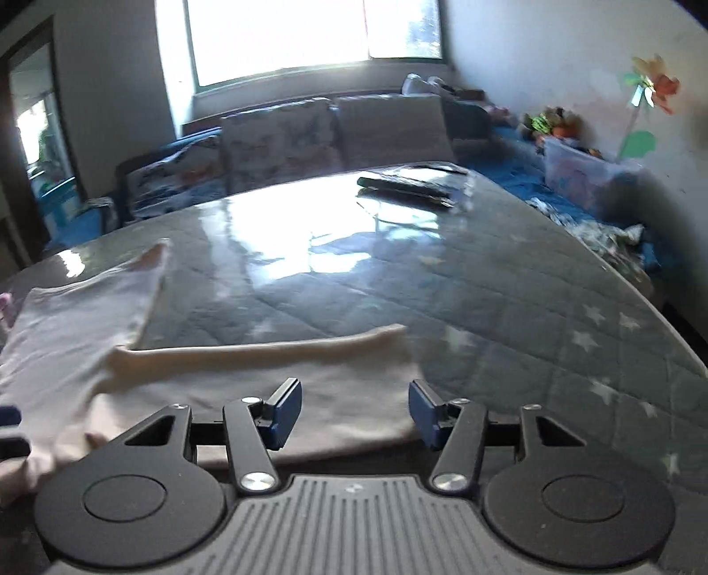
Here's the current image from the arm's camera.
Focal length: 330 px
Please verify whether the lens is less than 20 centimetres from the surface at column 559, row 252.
No
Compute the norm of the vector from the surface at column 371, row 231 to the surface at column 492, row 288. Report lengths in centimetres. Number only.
16.2
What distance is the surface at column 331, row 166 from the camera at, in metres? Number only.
1.671
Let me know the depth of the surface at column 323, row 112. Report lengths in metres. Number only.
1.560
